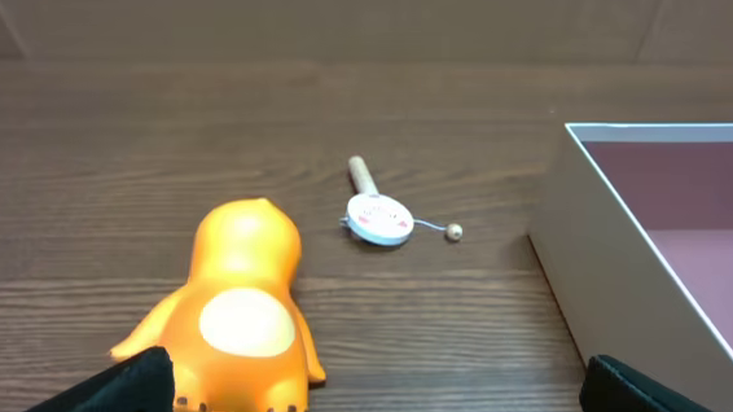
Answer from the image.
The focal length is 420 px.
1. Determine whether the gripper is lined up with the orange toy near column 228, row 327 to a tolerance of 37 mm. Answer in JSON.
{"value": false}
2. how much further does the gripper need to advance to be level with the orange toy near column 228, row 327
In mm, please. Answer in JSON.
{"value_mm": 60}
